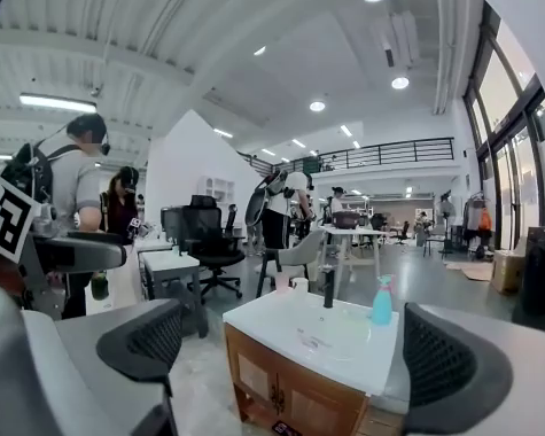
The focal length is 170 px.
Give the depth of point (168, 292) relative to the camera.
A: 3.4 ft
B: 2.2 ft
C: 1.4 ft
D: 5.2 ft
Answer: D
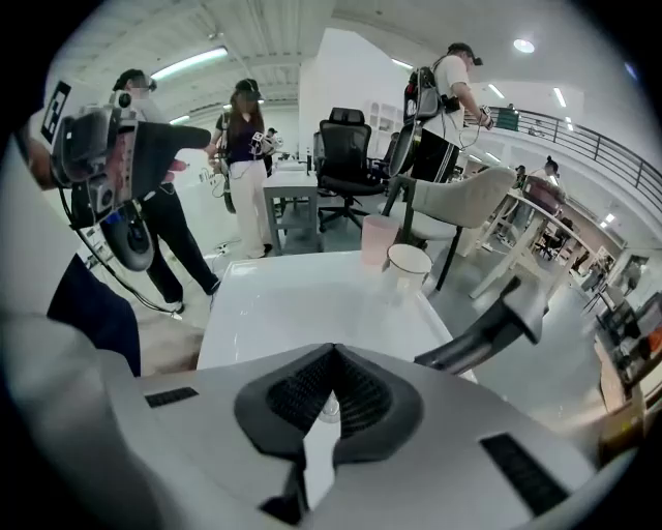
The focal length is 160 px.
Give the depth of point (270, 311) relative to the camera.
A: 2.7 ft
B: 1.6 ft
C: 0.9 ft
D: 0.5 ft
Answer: C
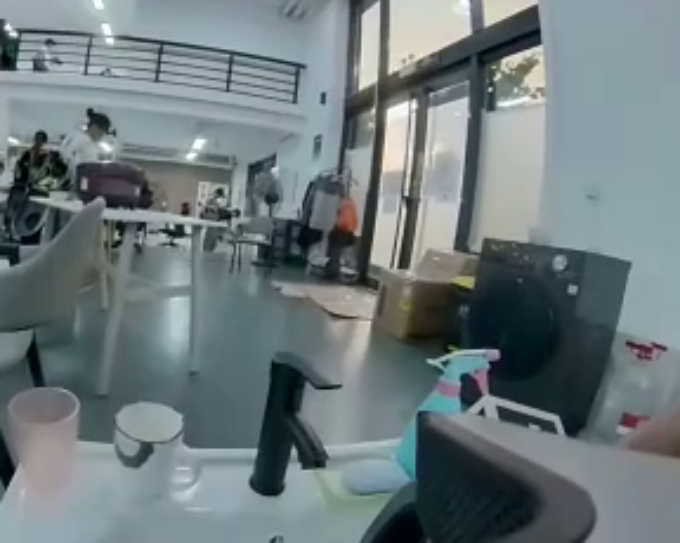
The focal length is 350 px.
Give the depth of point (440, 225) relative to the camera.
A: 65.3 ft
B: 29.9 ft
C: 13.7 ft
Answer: C
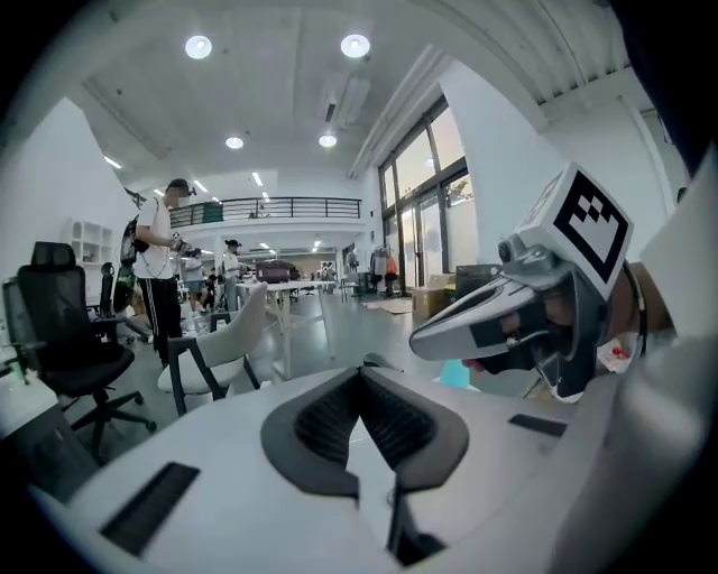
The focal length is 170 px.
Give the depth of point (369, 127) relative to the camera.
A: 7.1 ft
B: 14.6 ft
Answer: B
